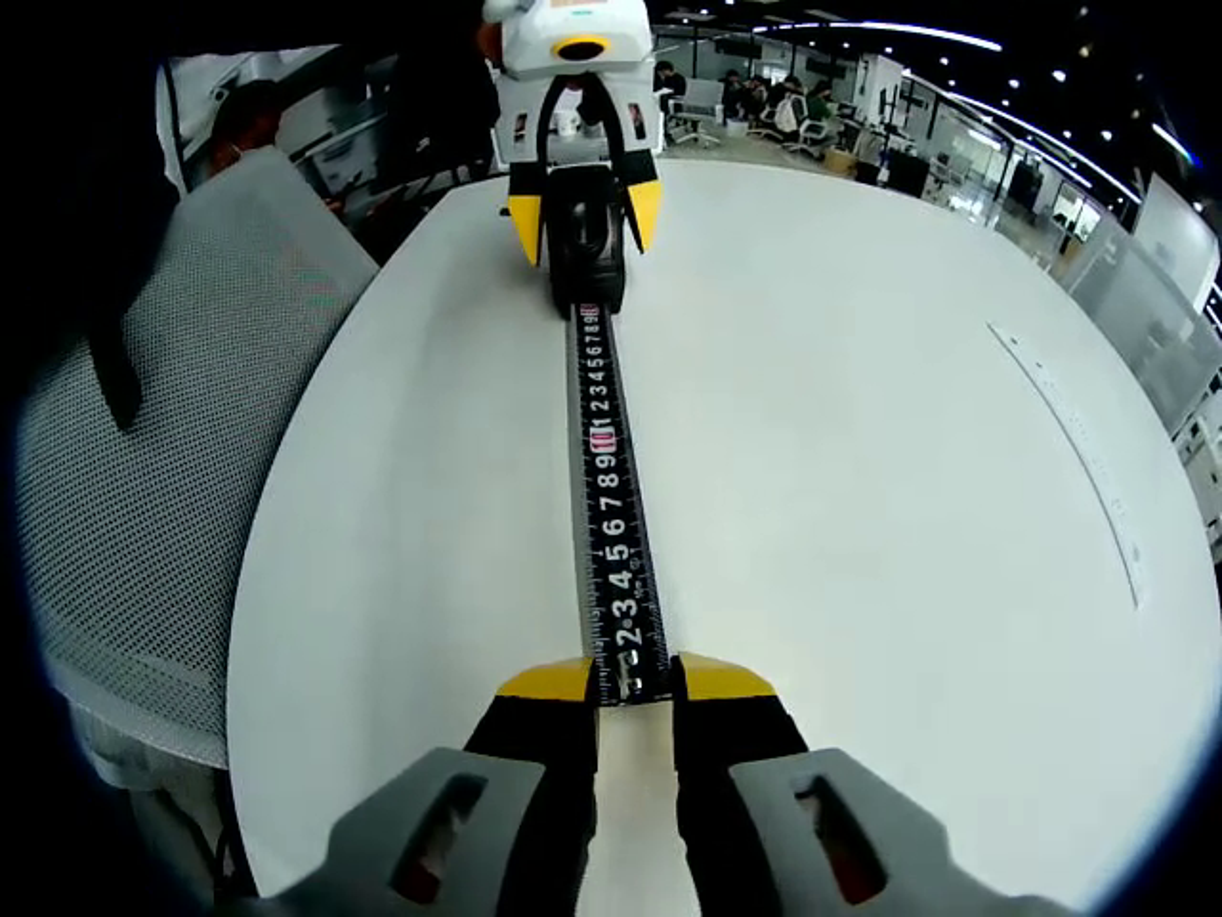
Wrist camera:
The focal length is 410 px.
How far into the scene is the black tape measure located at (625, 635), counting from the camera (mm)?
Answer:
119 mm.
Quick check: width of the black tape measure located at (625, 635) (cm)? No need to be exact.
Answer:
2 cm.
